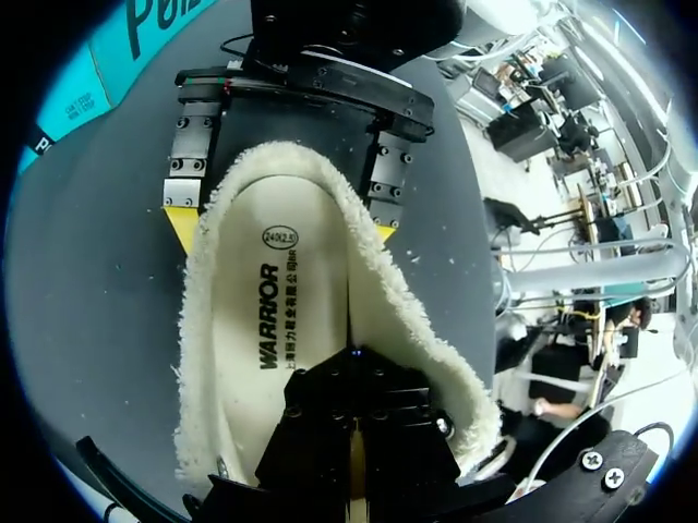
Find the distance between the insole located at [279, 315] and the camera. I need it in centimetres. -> approximately 10.4 cm
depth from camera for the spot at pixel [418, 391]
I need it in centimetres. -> approximately 7.1 cm
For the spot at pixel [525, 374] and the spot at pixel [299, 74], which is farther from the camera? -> the spot at pixel [525, 374]
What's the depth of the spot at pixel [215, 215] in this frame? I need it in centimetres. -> approximately 8.4 cm
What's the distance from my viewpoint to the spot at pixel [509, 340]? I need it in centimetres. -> approximately 85.0 cm
